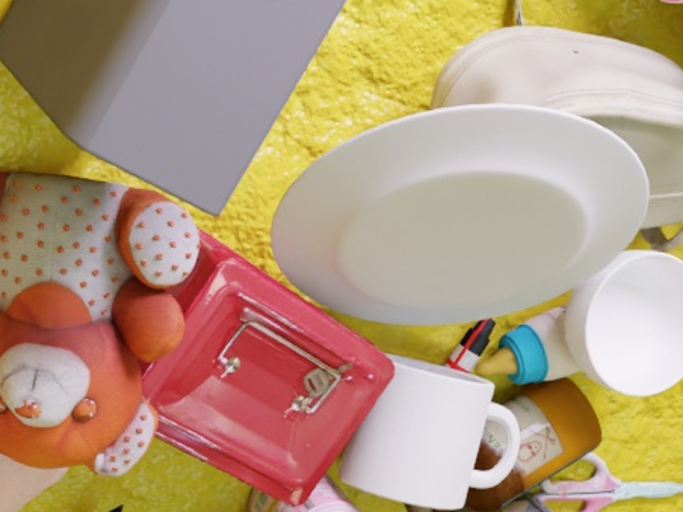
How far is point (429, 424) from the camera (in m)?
0.932
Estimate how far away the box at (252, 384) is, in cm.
89.9
